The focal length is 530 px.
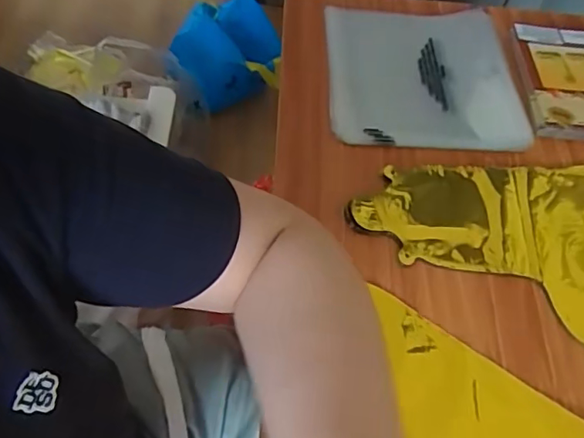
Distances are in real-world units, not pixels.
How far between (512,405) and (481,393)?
0.025 meters

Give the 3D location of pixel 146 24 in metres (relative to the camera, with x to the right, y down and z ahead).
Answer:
(-0.484, -0.646, 1.731)

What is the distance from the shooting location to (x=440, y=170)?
1.761 feet

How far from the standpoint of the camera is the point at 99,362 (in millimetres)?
313

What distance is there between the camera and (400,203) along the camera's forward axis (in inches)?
19.86

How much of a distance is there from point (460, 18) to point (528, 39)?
0.084m

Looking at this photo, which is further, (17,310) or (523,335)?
(523,335)

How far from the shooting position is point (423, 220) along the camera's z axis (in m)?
0.504

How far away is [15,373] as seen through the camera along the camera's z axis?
0.802 ft

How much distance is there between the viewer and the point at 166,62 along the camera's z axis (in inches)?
54.65

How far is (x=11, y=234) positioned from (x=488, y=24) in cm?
59.1

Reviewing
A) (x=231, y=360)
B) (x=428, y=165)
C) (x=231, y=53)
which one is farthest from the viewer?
(x=231, y=53)

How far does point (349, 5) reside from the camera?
66.2 cm

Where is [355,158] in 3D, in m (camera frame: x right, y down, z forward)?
(0.065, -0.063, 0.552)

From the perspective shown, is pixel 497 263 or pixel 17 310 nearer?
pixel 17 310

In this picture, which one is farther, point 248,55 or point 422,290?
point 248,55

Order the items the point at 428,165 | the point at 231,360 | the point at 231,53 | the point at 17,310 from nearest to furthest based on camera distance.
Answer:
1. the point at 17,310
2. the point at 428,165
3. the point at 231,360
4. the point at 231,53

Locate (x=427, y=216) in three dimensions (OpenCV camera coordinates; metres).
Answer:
(0.128, -0.003, 0.508)

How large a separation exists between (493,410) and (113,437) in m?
0.282

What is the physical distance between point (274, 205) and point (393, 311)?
0.510 feet

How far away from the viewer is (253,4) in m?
1.394

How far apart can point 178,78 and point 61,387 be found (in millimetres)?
1237

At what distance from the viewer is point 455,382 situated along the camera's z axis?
0.432 m
